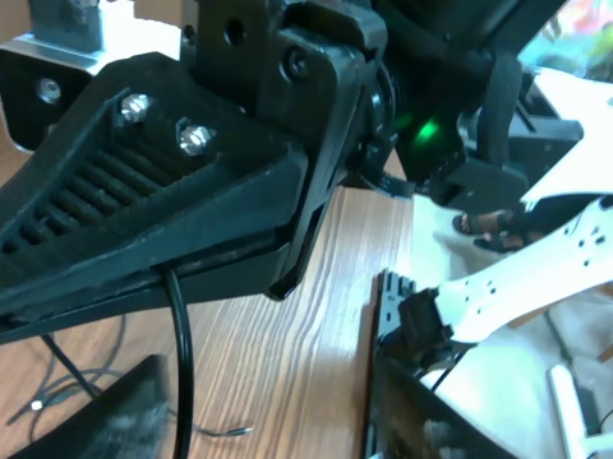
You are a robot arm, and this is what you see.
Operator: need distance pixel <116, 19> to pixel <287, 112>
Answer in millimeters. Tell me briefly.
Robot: approx 101 mm
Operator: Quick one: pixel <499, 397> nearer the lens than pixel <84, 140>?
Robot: No
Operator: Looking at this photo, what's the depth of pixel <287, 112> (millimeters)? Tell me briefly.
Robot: Roughly 97 mm from the viewpoint.
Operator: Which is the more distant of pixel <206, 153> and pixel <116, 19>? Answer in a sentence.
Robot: Pixel <116, 19> sits farther back.
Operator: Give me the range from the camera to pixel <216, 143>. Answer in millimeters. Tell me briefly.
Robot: Around 98 mm.
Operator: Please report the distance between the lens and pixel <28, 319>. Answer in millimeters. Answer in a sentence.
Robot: The camera is 78 mm from pixel <28, 319>.
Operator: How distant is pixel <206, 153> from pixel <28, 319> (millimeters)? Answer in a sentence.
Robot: My estimate is 52 mm.
